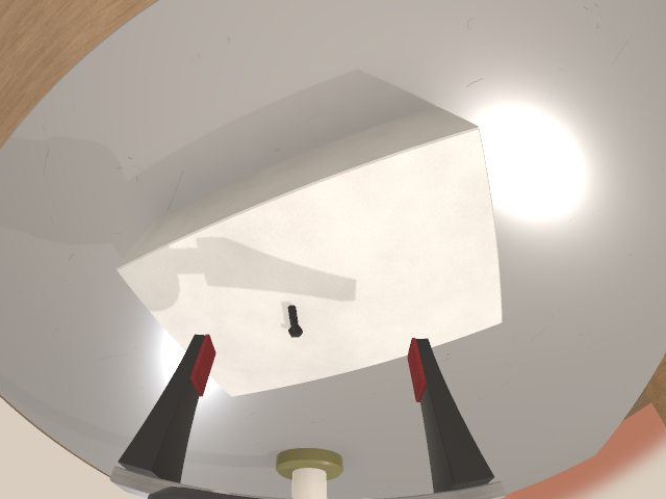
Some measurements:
If the hand keeps moving straight where it points, how far until the fingertips are level with the box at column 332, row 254?
Answer:
2.9 cm
my fingertips and the bolt, less than 1 cm apart? True or false?
Answer:
False
Should you shift left or right to be lined up with point column 365, row 228?
Answer:
Right
To grab point column 536, row 55, do I steer left or right?
Answer:
Right
